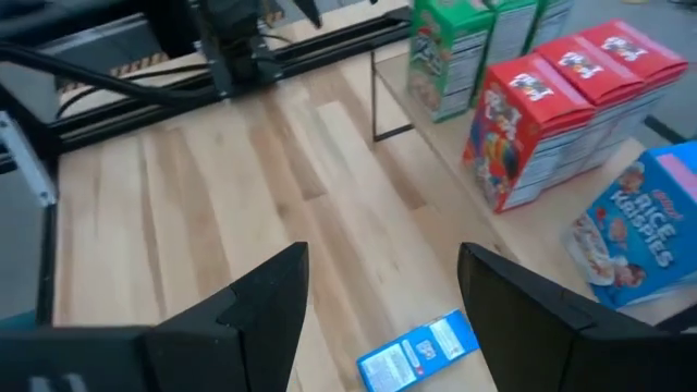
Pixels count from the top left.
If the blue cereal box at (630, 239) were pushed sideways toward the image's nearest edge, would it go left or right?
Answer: right
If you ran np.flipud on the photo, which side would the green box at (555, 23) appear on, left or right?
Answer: right
